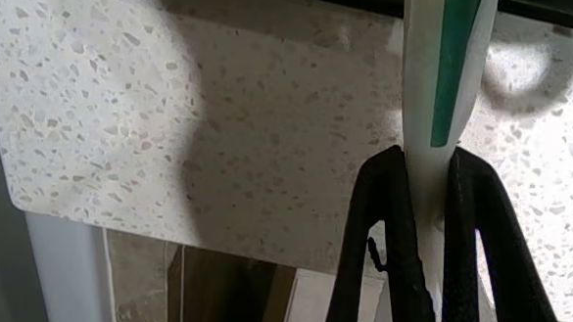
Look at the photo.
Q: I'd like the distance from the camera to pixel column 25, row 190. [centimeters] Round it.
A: 28
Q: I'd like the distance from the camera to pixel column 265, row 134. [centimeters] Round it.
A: 24
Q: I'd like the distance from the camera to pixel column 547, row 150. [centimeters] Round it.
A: 22
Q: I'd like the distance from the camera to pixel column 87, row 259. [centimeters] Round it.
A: 67
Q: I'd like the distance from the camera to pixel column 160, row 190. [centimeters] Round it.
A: 26
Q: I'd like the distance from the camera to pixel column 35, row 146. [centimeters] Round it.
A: 26
